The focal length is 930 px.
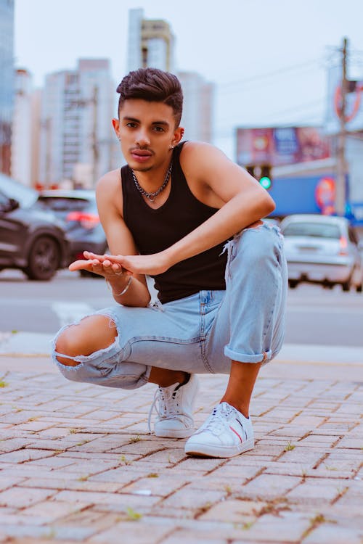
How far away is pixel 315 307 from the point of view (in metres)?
11.8

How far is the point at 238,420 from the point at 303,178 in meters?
50.9

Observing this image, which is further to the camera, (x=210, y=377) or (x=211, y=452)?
(x=210, y=377)

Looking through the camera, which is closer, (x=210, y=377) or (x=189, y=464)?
(x=189, y=464)

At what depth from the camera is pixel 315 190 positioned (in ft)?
172

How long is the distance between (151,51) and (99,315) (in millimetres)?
76026

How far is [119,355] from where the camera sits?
354 centimetres

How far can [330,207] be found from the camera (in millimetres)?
52062

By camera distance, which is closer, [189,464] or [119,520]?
[119,520]

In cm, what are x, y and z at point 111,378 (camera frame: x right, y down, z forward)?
(-27, 42, 360)

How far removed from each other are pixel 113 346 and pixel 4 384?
1.77m

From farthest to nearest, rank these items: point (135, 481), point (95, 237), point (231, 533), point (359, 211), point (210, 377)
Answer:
1. point (359, 211)
2. point (95, 237)
3. point (210, 377)
4. point (135, 481)
5. point (231, 533)

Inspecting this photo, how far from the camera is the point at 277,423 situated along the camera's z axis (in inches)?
162

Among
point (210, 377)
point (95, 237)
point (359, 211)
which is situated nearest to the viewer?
point (210, 377)

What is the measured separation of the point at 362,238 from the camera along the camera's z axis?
162ft

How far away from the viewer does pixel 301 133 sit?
75500 millimetres

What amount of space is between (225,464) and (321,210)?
4921cm

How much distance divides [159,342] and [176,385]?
36 centimetres

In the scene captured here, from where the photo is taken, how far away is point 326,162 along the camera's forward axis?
57.5 meters

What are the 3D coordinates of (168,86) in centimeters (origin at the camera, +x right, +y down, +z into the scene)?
(-5, -70, 349)

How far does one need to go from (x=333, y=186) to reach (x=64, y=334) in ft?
165

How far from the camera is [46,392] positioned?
16.2ft

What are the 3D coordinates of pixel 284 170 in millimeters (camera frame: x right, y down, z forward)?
(6564, -6472, 58906)
